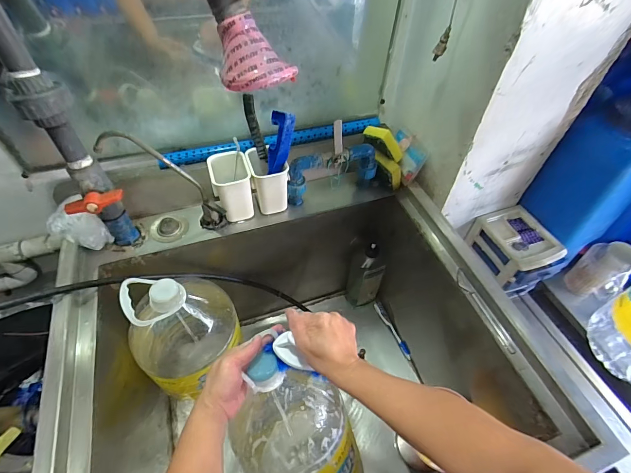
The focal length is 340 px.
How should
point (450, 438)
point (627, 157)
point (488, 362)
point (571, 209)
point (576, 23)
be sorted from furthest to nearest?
1. point (571, 209)
2. point (627, 157)
3. point (488, 362)
4. point (576, 23)
5. point (450, 438)

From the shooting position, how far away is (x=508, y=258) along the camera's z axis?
2.580 feet

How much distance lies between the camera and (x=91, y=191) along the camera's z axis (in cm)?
57.7

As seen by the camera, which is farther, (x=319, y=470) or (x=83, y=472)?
(x=319, y=470)

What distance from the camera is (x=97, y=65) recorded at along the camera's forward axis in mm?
1089

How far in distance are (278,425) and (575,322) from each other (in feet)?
2.687

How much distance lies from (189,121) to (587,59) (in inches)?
28.28

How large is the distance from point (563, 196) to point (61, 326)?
102.3 cm

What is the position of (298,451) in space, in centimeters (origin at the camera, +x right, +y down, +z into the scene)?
(-2.3, 30.4, 48.0)

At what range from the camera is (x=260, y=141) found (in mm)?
682

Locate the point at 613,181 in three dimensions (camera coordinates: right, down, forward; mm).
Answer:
(635, -117, 712)

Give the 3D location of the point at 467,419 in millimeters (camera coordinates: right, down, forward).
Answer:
(156, 188, 344)

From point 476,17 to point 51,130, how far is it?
2.201ft

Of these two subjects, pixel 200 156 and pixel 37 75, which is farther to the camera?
pixel 200 156

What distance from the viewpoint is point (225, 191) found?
64.8 centimetres

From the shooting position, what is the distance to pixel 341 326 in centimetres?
47.1

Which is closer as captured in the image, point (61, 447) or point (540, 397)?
point (61, 447)

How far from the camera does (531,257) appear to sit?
30.90 inches

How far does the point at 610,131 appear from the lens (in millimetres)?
677

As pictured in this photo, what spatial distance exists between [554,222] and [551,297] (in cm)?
23.8

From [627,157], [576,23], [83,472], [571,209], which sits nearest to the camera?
[83,472]

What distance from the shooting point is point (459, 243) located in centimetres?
66.0

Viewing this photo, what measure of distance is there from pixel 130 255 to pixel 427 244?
0.588 metres
